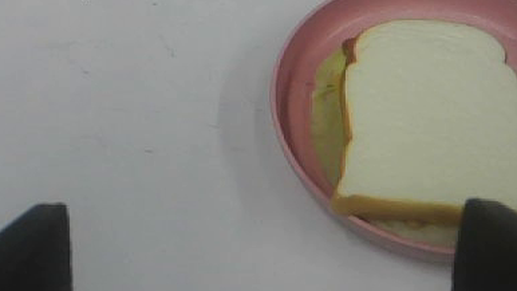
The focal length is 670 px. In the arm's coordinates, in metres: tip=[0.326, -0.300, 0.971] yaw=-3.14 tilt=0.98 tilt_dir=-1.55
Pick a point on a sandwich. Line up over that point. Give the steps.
Sandwich: at (437, 122)
Going straight down, the gripper lands: below the picture
Error right in the picture ≈ 0.097 m
Error up in the picture ≈ 0.146 m
Picture right, in the arm's axes = (cos(yaw), sin(yaw)) = (cos(-3.14), sin(-3.14)) = (-1.000, -0.002)
Picture up, in the arm's axes = (-sin(yaw), cos(yaw)) = (0.002, -1.000)
Move = error right × picture right + error up × picture up = 0.097 × (-1.000, -0.002) + 0.146 × (0.002, -1.000) = (-0.097, -0.146) m
Target = tip + move = (0.326, -0.300) + (-0.097, -0.146) = (0.229, -0.446) m
Length of the move = √((-0.097)² + (-0.146)²) = 0.175 m
Already lined up (within 0.02 m)? 0.175 ≥ 0.02, so no
